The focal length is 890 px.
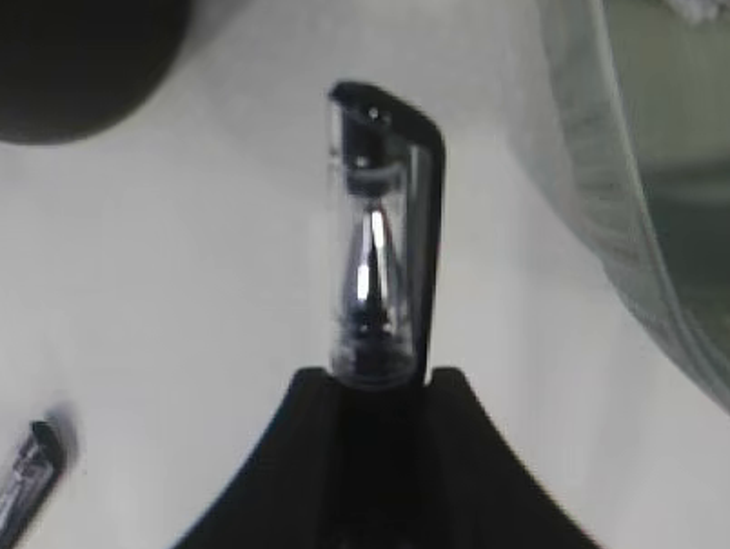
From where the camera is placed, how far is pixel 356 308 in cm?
11.2

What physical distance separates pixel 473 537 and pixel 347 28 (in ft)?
0.556

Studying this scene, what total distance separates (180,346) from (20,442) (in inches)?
1.88

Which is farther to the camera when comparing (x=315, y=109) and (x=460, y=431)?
(x=315, y=109)

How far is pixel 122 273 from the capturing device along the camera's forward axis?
9.16 inches

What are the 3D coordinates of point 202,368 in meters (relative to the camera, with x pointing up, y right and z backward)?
(-0.024, -0.042, -0.234)

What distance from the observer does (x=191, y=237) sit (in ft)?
0.758

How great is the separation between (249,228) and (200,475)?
0.213ft

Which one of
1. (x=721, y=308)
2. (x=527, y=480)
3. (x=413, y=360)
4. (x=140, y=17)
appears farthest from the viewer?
(x=721, y=308)

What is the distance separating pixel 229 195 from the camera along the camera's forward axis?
230mm

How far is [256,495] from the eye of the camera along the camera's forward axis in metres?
0.087

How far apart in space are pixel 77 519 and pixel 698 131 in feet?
0.611

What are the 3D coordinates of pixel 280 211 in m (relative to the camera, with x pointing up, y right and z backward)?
(0.016, -0.022, -0.230)

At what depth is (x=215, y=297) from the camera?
23.2 centimetres

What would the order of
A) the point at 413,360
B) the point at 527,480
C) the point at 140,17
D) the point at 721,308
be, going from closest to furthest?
the point at 527,480
the point at 413,360
the point at 140,17
the point at 721,308

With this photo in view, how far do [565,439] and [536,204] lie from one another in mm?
60

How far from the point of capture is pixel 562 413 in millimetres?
231

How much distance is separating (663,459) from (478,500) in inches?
6.35

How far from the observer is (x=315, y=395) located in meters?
0.107

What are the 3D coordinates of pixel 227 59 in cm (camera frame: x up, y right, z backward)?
(5.5, -3.5, -22.7)

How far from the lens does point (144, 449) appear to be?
236 millimetres

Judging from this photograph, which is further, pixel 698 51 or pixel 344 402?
pixel 698 51

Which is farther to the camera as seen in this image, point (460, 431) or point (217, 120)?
point (217, 120)
